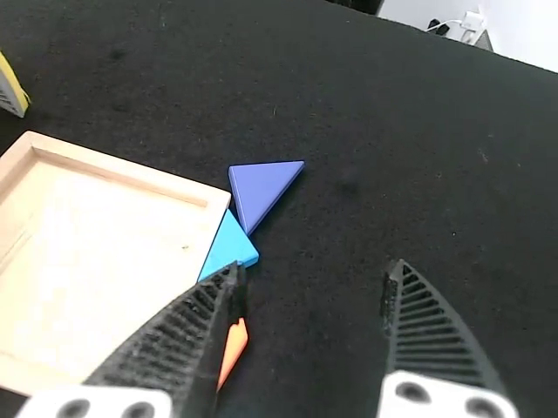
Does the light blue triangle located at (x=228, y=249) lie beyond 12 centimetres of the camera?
Yes

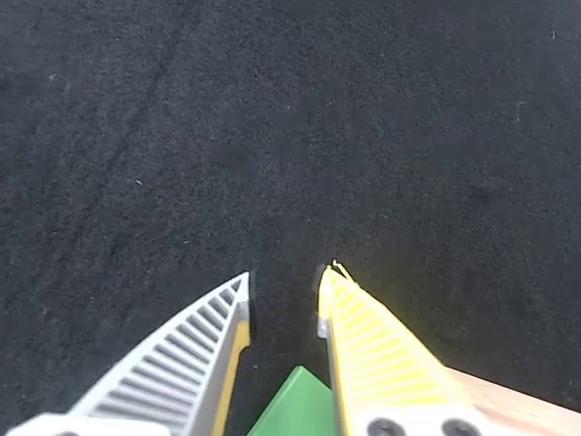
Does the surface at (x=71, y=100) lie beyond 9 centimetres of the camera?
Yes

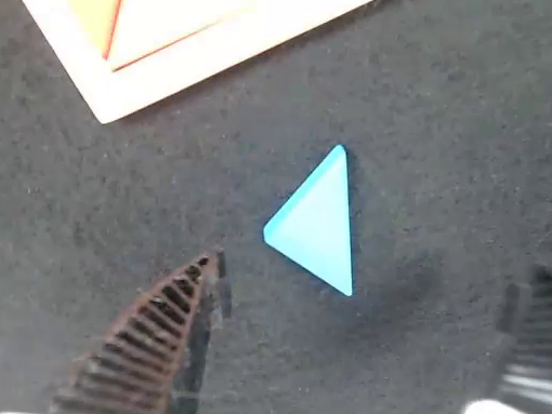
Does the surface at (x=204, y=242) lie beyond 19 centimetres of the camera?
No

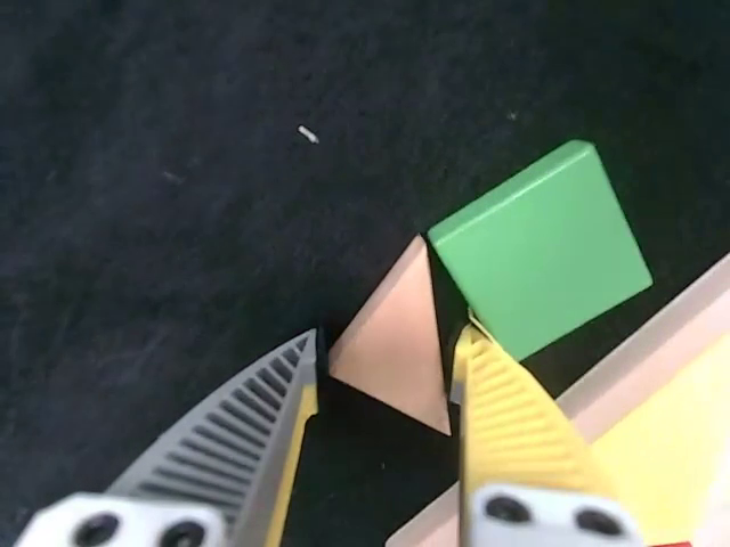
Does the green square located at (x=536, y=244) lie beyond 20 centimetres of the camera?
No

